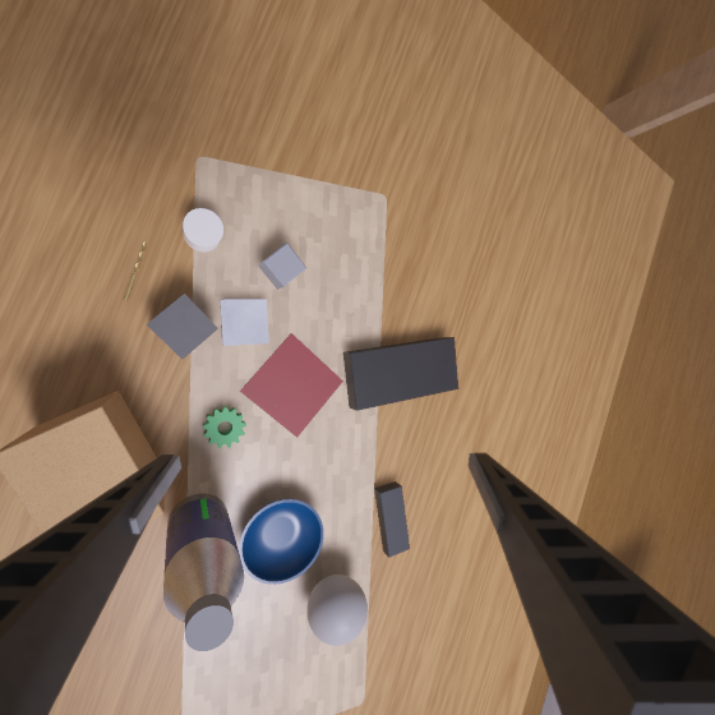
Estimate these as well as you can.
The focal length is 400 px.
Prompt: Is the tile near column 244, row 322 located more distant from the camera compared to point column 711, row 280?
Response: No

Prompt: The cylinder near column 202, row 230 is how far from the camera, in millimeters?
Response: 376 millimeters

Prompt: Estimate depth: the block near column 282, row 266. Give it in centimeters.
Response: 40.1 centimeters

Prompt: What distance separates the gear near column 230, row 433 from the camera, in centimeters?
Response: 40.7 centimeters

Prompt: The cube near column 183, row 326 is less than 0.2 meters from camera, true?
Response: No

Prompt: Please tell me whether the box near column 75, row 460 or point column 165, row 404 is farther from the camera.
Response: Point column 165, row 404

